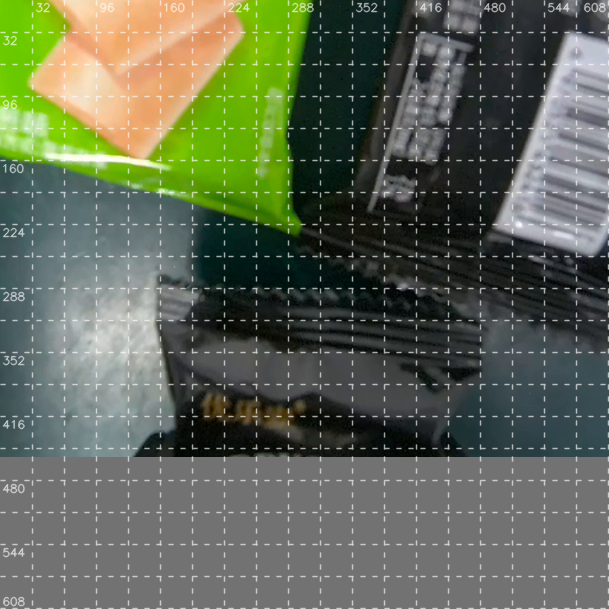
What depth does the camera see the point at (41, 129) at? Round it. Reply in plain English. Approximately 3in.
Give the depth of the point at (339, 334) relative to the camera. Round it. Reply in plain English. Estimated at 3in.
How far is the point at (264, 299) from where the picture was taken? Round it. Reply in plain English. The point at (264, 299) sits about 3in away.
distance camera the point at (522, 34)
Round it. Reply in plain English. Approximately 3in.
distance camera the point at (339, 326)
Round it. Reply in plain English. 3in or so.
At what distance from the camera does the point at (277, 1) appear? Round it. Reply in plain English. Roughly 3in from the viewpoint.
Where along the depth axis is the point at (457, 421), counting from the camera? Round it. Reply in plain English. Close to 4in.
